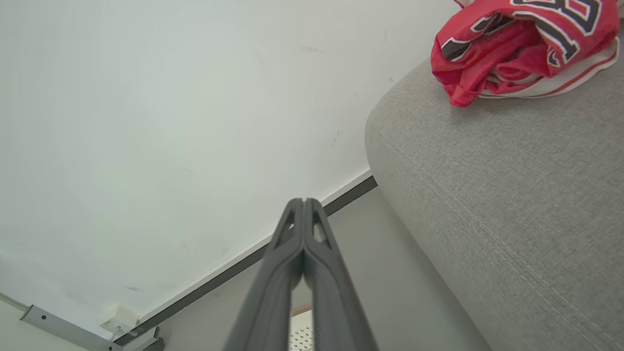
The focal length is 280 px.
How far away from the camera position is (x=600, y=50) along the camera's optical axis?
19.6cm

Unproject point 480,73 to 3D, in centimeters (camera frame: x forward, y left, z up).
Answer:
(24.5, -14.9, 9.1)

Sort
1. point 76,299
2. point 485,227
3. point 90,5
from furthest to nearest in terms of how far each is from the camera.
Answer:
point 76,299, point 90,5, point 485,227

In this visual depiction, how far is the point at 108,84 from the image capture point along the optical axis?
23.48 inches

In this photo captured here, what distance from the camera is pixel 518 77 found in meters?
0.225

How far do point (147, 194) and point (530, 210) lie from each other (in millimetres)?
816

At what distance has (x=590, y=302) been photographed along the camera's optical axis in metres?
0.147

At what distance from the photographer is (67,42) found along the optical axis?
0.546 meters

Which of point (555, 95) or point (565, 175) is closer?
point (565, 175)

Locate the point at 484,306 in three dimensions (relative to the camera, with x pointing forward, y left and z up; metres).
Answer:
(0.225, -0.147, -0.112)

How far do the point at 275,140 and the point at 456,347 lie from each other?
581mm

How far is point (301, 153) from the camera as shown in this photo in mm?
748

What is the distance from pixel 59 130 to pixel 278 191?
1.810 feet

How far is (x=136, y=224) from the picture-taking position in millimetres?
776

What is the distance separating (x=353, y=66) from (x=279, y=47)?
0.180 metres

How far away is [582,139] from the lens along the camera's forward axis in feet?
0.626

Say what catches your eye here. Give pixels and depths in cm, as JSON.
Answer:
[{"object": "clothing", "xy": [526, 27], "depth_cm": 21.3}, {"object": "seat", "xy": [537, 202], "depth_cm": 19.3}]

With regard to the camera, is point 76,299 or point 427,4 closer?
point 427,4
